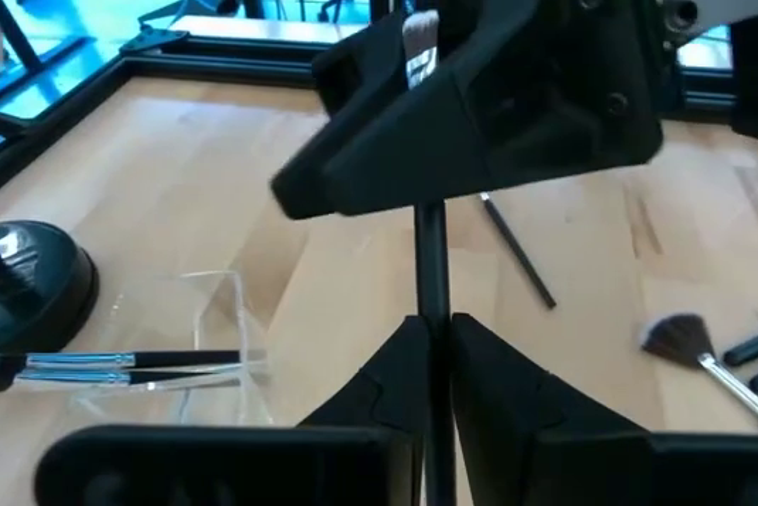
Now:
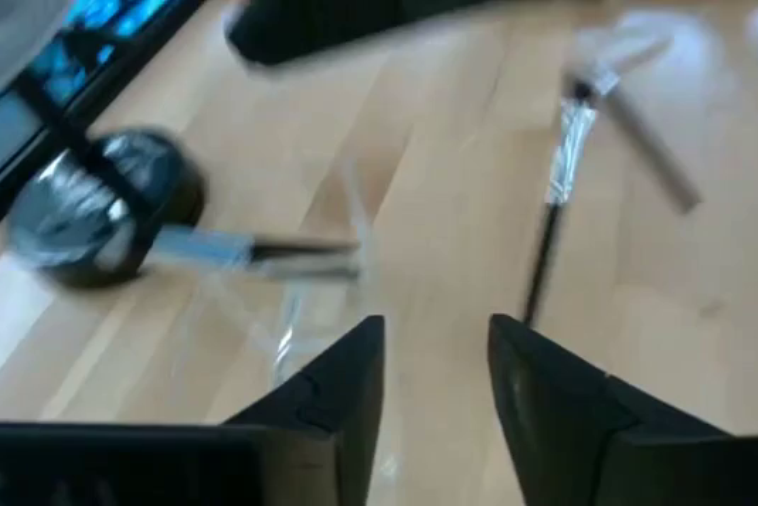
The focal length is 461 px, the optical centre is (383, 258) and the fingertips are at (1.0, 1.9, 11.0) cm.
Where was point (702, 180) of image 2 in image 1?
[560, 283]
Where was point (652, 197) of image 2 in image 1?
[524, 294]
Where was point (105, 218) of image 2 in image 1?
out of view
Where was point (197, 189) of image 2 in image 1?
[89, 285]
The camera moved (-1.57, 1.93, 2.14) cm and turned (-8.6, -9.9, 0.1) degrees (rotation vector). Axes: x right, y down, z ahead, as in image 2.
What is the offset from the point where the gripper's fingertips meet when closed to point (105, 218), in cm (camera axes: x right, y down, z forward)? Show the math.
In image 1: out of view, so can't triangulate
Depth ~ 29.2 cm
Right of the camera ~ -17.8 cm
Down from the camera ~ -2.5 cm
Offset = (right, down, depth) - fingertips = (-17.8, -2.5, 29.2) - (1.0, 1.9, 11.0) = (-18.8, -4.4, 18.2) cm
Between the fingers? no
